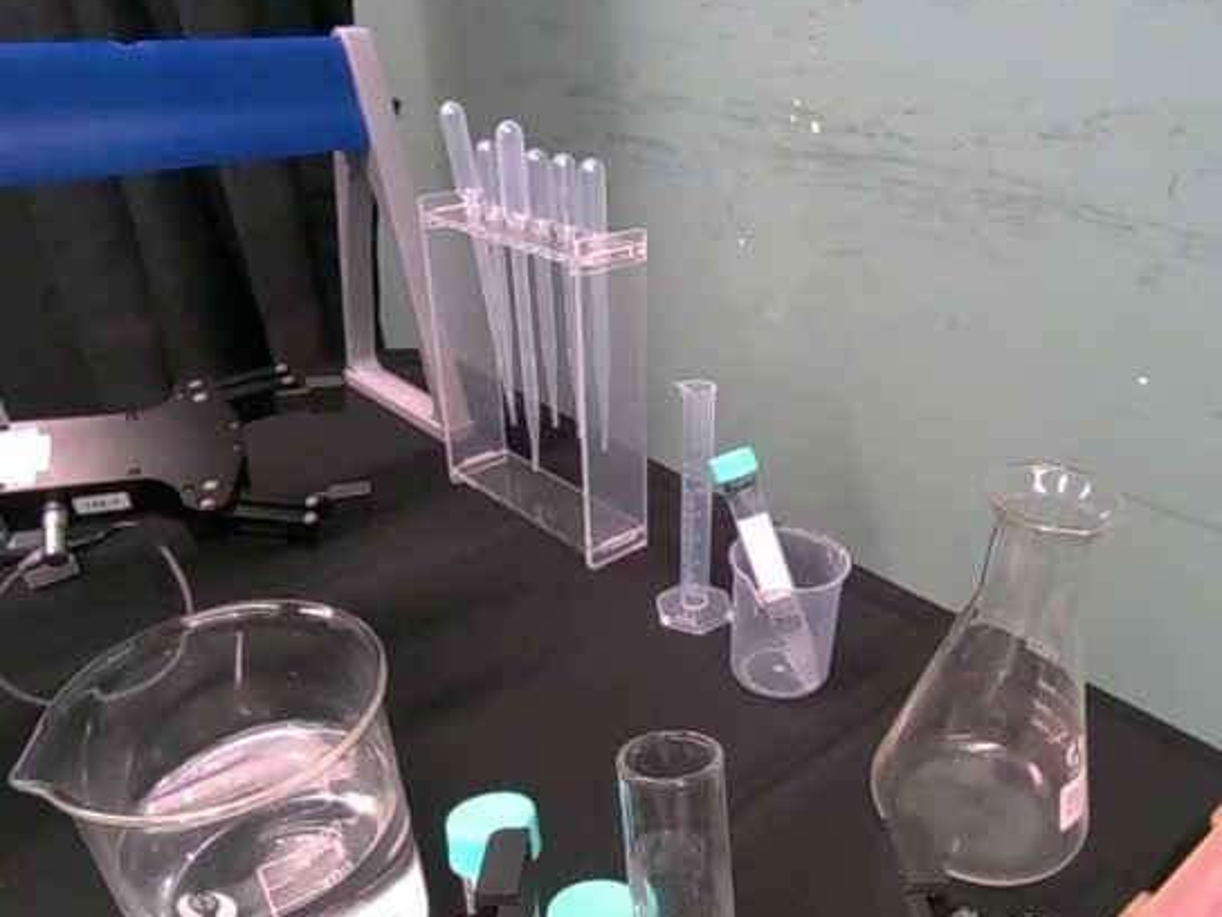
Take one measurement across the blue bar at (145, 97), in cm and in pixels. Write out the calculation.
Physical size ≈ 7.1 cm
Edge pixels: (144, 44), (148, 170)
Size in the image = sqrt((148 - 144)^2 + (170 - 44)^2) = 126 px
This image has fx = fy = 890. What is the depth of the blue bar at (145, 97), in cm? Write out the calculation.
Depth = focal length * physical size / size in the image = 890 * 7.1 / 126 = 50.2 cm
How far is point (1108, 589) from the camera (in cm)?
70.7
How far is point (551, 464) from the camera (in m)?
0.654
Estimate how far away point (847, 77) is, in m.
0.740
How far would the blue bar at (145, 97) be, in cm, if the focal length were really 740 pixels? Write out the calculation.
Depth = focal length * physical size / size in the image = 740 * 7.1 / 126 = 41.7 cm
